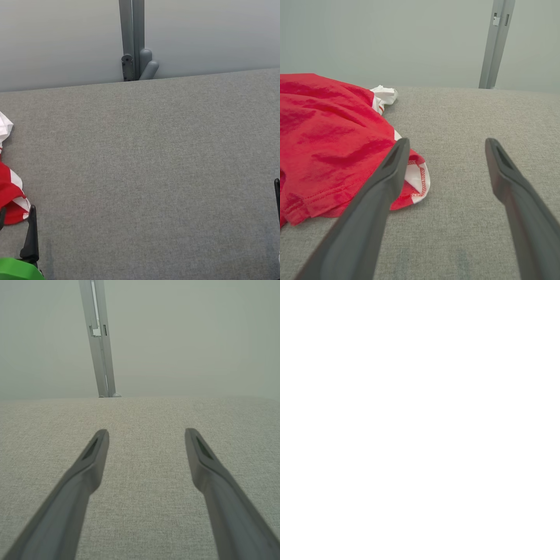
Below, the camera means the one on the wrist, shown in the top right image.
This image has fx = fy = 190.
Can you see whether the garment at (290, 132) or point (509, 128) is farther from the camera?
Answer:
point (509, 128)
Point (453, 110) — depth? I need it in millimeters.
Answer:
328 millimeters
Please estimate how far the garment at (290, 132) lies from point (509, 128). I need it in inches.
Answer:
11.1 inches
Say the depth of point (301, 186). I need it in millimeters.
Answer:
171 millimeters
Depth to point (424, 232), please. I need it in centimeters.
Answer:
17.4 centimeters
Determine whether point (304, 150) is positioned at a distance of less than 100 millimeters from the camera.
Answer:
no
